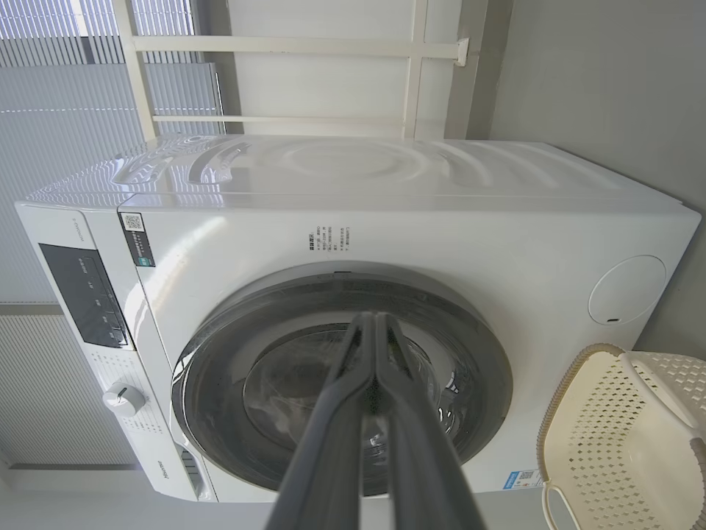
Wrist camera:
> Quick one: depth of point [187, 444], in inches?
Its depth is about 23 in.
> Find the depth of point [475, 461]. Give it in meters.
Point [475, 461] sits about 0.62 m away.
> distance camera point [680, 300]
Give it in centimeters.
Its depth is about 44 cm.
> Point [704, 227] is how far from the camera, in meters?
Maybe 0.41 m.
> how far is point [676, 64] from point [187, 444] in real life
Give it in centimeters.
That's roughly 89 cm.
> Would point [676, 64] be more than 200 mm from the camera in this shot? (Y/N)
Y.
